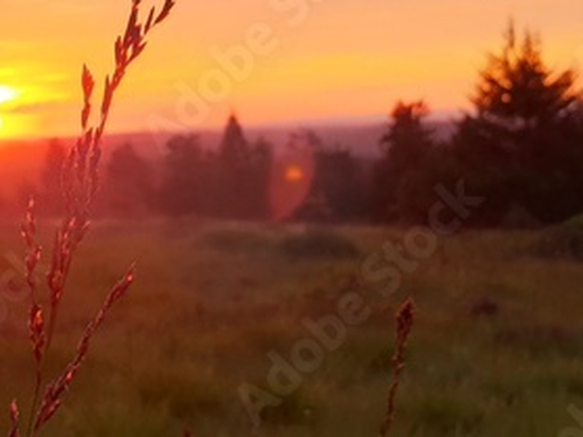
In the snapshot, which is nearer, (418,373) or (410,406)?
(410,406)

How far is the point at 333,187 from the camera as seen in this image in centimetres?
6896

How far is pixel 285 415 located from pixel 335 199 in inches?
2376

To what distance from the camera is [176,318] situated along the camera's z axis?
1128cm

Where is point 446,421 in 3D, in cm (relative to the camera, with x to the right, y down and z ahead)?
(85, 114, 707)

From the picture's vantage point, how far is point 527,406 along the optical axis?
24.4 feet

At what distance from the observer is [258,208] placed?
75.5 m

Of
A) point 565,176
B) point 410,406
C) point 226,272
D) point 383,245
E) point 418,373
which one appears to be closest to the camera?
point 410,406

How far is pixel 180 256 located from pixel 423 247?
4318 millimetres

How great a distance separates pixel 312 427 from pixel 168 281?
994cm

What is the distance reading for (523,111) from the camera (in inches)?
1723

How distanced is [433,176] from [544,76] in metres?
5.09

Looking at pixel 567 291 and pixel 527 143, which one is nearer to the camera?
pixel 567 291

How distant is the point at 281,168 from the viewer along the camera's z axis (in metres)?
78.9

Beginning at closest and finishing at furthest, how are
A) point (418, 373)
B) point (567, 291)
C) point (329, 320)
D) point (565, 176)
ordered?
point (418, 373)
point (329, 320)
point (567, 291)
point (565, 176)

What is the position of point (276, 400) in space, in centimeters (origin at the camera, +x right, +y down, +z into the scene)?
(-10, 105, 710)

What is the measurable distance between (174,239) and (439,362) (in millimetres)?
18953

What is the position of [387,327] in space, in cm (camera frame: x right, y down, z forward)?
(77, 90, 1030)

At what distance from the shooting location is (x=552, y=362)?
29.5 ft

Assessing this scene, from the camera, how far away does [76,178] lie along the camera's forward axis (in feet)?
4.52

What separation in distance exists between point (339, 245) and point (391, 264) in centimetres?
601

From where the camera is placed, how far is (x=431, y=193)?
4378 centimetres

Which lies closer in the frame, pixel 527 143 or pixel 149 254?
pixel 149 254
